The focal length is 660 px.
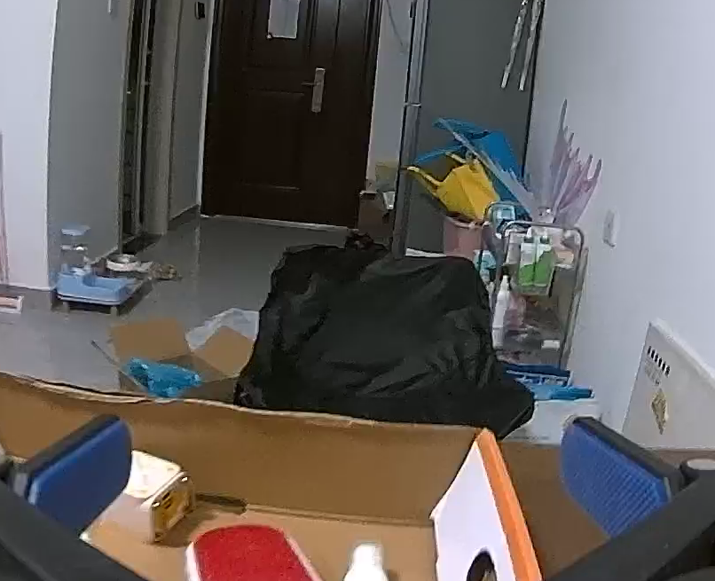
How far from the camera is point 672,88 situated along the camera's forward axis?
1.316 metres

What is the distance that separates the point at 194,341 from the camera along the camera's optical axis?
2.108 m

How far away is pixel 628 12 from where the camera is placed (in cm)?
159.2

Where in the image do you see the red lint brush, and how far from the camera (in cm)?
(250, 567), 28.3 cm

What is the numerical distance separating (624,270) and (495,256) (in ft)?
1.472

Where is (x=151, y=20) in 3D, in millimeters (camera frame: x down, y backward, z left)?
(-1575, -3520, 1210)

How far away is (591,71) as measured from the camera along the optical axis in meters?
1.936

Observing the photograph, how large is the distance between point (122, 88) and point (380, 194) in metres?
1.836

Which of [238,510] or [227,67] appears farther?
[227,67]

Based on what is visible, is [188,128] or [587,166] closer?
[587,166]

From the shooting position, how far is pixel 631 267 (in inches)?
59.57

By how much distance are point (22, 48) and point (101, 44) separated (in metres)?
0.541

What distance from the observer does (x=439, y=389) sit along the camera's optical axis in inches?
55.13

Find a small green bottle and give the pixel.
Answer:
(367, 571)

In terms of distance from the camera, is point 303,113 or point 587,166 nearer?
point 587,166

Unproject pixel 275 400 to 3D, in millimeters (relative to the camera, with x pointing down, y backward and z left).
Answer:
(215, -1276, 160)

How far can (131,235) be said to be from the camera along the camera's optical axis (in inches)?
141.23

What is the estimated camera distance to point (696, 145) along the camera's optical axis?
1.190 meters

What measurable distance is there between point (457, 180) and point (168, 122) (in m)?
2.050
